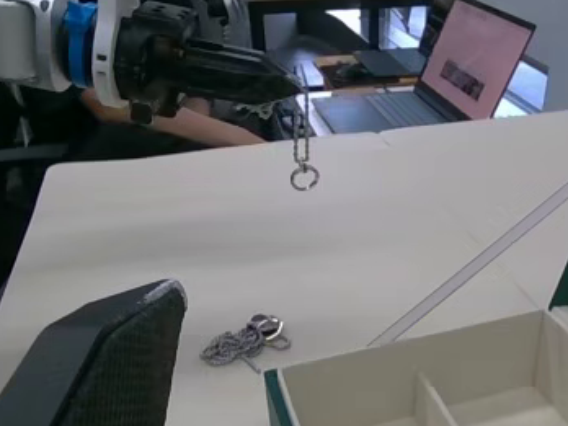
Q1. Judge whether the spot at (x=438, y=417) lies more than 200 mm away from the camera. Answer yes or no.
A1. yes

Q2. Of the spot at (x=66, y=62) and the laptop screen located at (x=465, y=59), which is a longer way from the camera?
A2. the laptop screen located at (x=465, y=59)

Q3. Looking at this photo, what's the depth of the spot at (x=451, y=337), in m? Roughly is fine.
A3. 0.34 m

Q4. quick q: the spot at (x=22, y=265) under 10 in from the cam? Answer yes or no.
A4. no

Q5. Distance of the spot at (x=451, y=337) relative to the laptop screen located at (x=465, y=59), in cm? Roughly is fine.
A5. 95 cm

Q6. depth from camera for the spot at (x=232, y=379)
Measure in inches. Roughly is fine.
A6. 16 in

